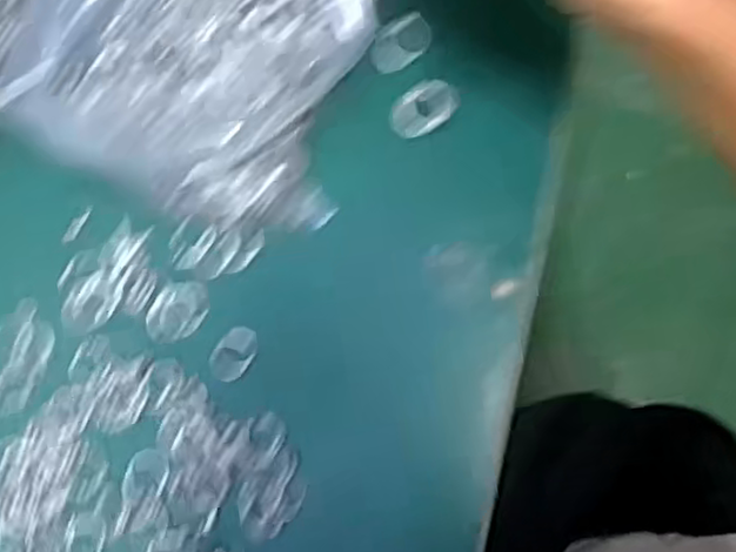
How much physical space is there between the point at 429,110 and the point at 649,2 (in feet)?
0.427

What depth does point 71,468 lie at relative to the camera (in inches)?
15.65

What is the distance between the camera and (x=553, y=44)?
0.423 metres

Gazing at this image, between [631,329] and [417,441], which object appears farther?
[631,329]

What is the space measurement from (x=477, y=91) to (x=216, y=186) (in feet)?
0.450

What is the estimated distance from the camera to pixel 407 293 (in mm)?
425

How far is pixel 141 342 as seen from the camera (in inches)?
16.12

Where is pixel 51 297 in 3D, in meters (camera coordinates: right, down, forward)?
(-0.172, 0.011, 0.415)

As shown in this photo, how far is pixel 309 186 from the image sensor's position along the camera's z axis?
0.425m

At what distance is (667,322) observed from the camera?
1120 mm

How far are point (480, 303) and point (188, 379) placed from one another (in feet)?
0.502

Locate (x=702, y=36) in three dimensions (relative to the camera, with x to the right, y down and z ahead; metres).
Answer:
(0.114, -0.082, 0.314)

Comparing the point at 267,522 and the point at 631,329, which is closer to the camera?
the point at 267,522

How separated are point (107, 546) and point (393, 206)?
23.2 cm

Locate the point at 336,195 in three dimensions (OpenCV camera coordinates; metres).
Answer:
(-0.018, -0.041, 0.426)

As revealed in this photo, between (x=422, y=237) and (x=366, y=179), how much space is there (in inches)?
1.65

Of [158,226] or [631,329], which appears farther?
[631,329]

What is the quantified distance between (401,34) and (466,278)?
0.130m

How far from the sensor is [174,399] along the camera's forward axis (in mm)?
403

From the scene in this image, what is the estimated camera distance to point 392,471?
42.0cm

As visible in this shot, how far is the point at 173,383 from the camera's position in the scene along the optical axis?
0.405 metres
